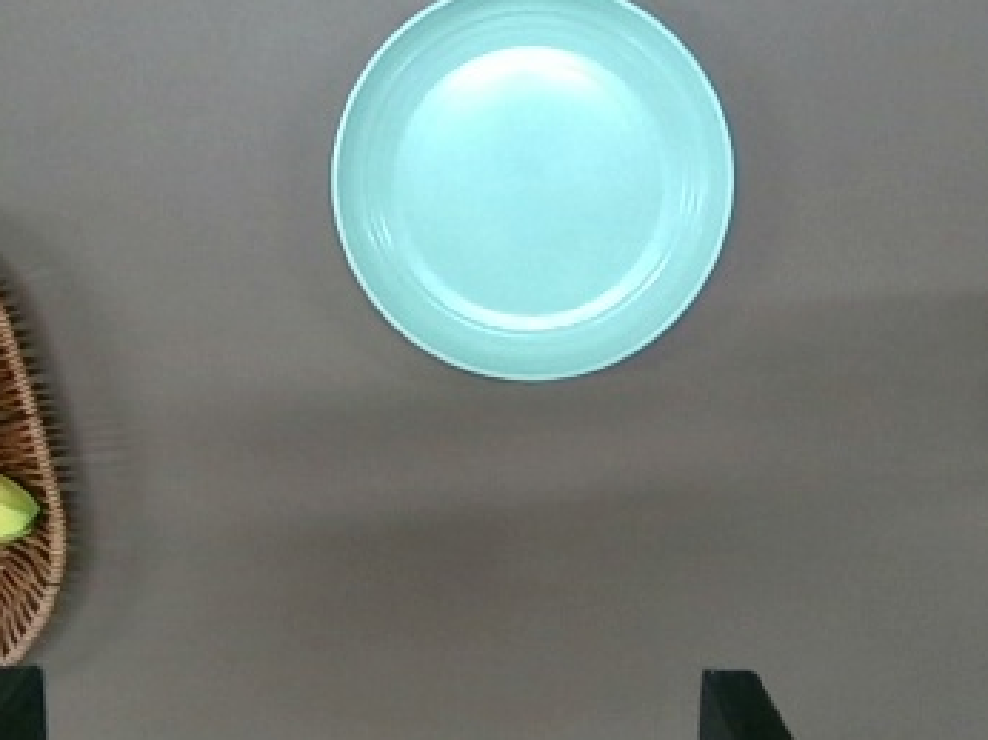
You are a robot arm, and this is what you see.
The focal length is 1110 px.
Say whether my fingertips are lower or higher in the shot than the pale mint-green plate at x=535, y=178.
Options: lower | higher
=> lower
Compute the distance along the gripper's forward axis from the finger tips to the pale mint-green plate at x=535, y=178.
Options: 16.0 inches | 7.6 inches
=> 16.0 inches
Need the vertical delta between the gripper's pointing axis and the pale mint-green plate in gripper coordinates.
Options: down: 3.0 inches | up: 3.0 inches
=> up: 3.0 inches
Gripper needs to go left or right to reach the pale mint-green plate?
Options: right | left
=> right
